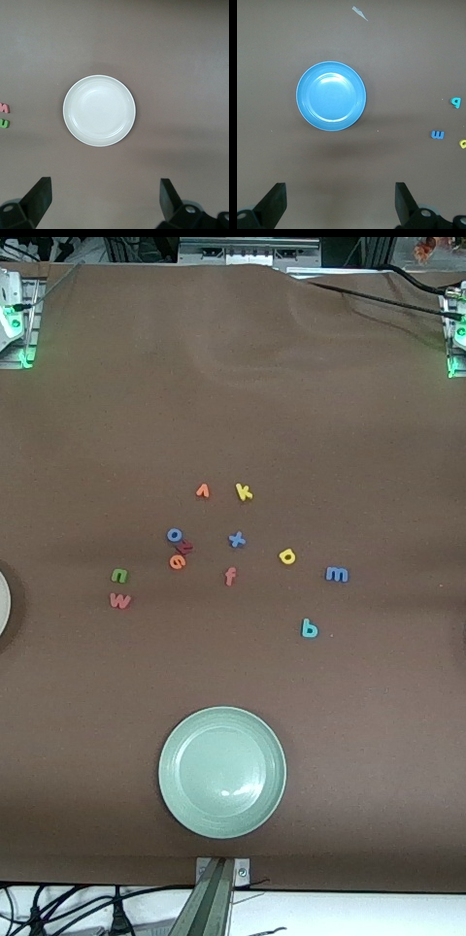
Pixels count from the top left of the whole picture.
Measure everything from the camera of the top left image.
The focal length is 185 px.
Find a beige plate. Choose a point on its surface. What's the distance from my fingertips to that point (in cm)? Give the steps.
Where the fingertips would meet: at (107, 182), depth ≈ 16.4 cm
Beige plate: at (99, 110), depth ≈ 52.6 cm
Forward = object depth - fingertip depth = 52.6 - 16.4 = 36.2 cm
Right of the fingertips ≈ -4.5 cm
Down from the fingertips ≈ -7.3 cm
Straight-line distance = √(forward² + right² + down²) = √(36.2² + (-4.5)² + (-7.3)²) = 37.2 cm
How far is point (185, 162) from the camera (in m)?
0.557
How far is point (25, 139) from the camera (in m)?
0.545
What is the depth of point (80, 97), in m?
0.518
